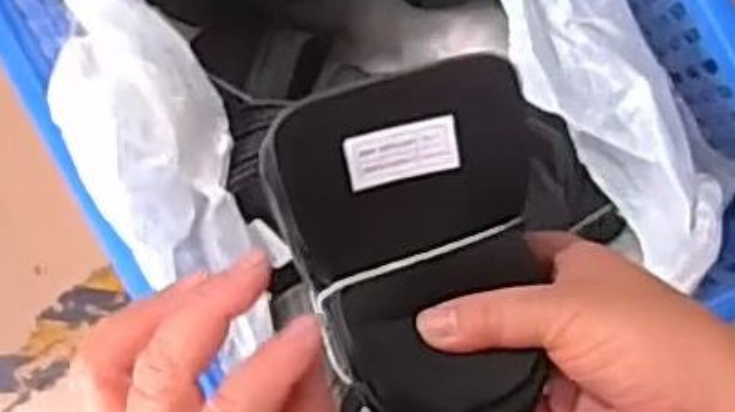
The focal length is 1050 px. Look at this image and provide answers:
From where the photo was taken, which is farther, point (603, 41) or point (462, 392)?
point (603, 41)

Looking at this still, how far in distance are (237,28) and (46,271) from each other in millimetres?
626

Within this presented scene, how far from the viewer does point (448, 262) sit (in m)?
0.398

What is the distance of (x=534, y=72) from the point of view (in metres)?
0.680

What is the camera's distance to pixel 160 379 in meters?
0.308

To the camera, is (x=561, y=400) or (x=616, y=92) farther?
(x=616, y=92)

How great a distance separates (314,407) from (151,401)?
5.1 cm

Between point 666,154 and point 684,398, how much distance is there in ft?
1.138

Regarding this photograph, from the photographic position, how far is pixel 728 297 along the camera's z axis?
682mm

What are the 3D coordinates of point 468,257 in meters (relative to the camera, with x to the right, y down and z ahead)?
(0.038, 0.019, 0.401)

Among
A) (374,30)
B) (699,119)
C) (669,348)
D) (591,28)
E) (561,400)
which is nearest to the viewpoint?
(669,348)

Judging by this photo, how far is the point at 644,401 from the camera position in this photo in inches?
14.68

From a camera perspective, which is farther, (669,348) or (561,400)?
(561,400)

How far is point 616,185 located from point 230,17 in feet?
1.082

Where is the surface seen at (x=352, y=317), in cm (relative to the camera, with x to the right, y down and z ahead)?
(-0.6, 4.2, 39.4)

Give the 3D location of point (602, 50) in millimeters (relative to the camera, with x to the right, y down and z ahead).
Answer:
(145, -97, 667)

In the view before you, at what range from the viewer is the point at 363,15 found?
35.44 inches

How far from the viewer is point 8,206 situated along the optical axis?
1338 millimetres

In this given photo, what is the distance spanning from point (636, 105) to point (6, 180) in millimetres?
901

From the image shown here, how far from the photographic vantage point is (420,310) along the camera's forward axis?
398 millimetres

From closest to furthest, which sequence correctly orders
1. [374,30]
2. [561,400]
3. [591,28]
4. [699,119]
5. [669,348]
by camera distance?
[669,348], [561,400], [591,28], [699,119], [374,30]

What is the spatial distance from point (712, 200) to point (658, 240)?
4.5cm

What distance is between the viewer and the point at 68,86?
677mm
